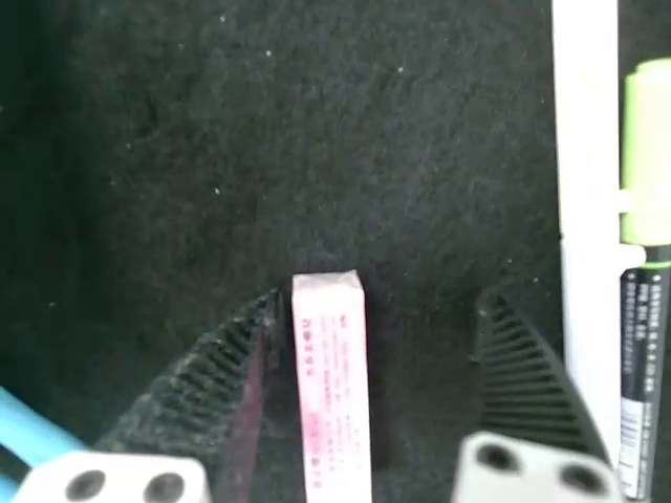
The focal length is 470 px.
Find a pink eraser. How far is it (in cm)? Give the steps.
Location: (330, 388)
Edge pixels: (298, 389), (367, 386)
Apparent size = sqrt((367 - 298)^2 + (389 - 386)^2) = 69 px
Real size: about 1.7 cm
Depth = focal length * real size / apparent size = 470 * 1.7 / 69 = 11.6 cm
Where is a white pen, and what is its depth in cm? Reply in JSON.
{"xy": [585, 135], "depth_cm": 11.0}
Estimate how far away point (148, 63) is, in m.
0.11
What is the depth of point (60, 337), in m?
0.12
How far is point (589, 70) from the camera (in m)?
0.11
